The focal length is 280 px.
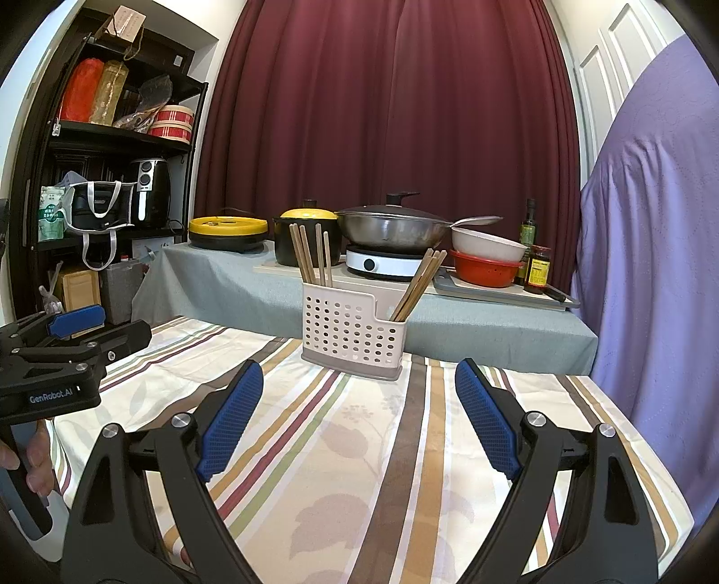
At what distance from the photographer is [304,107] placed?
1.072m

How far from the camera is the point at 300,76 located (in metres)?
1.013

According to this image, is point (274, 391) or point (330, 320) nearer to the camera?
point (274, 391)

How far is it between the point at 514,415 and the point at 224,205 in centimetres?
144.2

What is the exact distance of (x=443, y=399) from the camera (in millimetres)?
400

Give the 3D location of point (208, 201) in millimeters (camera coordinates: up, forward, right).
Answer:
(441, 1188, -754)

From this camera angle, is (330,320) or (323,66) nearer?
(330,320)

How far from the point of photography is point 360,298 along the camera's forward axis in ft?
1.433

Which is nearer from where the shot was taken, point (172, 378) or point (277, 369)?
point (172, 378)

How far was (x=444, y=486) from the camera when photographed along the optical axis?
0.227 meters

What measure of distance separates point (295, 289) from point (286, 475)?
19.71 inches

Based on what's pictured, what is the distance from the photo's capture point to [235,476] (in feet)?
0.706

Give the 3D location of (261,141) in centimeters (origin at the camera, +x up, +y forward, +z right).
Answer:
(72.3, 115.1, -47.9)

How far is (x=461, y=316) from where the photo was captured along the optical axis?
577 millimetres

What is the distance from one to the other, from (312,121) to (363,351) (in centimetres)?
109.5

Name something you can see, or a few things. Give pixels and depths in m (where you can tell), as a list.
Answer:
- dark red curtain (387, 99): 0.950 m
- black shelf (117, 135)
- air fryer (151, 191): 0.839 m
- wok (396, 232): 0.637 m
- yellow-lidded pot (287, 249)
- small induction hob (388, 263): 0.662 m

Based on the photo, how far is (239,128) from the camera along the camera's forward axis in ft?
3.660

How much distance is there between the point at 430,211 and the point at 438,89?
0.539 metres
